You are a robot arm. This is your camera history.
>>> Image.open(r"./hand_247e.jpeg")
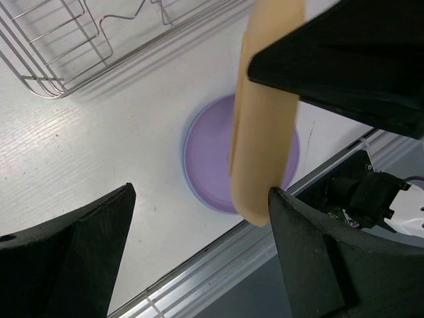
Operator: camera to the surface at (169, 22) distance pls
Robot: 38.2 centimetres
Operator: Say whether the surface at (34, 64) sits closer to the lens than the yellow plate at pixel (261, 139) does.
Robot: nope
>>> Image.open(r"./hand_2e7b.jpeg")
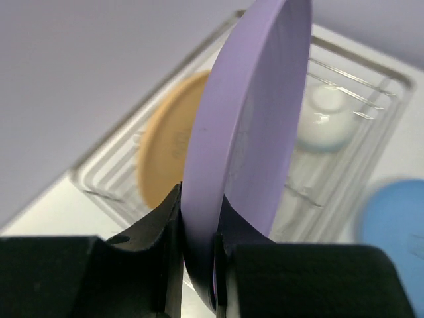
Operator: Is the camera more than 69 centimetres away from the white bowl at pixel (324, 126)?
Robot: nope
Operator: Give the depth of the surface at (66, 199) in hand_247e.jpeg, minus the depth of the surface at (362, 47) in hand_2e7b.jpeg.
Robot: -17.5 centimetres
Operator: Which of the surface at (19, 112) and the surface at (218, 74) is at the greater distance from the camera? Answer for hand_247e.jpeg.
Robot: the surface at (218, 74)
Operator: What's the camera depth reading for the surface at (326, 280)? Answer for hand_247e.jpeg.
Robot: 7.6 centimetres
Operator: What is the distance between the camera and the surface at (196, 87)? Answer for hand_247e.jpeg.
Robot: 41.2 centimetres
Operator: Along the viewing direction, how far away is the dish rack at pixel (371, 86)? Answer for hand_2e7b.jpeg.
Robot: 50.6 centimetres
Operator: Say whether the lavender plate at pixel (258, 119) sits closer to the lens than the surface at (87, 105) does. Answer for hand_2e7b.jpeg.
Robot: yep
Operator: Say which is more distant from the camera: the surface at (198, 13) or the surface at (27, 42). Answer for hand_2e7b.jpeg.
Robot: the surface at (198, 13)
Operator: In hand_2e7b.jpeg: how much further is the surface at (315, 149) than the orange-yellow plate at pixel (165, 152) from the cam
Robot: 11.5 centimetres
